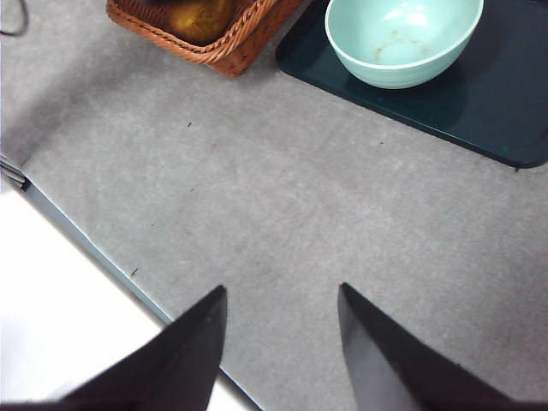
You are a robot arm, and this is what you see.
(1) in my own camera frame should I move up or down so I'm pointing straight at the teal bowl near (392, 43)
[a] down [b] up
Solution: b
(2) Relative to where the hand is now, is the teal bowl left or right?
[a] left [b] right
Solution: b
(3) Let me know the depth of the dark tray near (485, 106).
[a] 0.078 m [b] 0.039 m [c] 0.157 m [d] 0.315 m
Solution: d
(4) how much to move the arm left or right and up or down so it lines up with the dark tray
[a] right 0.166 m, down 0.032 m [b] left 0.166 m, down 0.032 m [c] left 0.166 m, up 0.032 m [d] right 0.166 m, up 0.032 m
Solution: d
(5) Please report the distance between the lens and the teal bowl.
[a] 0.254 m [b] 0.364 m
Solution: b
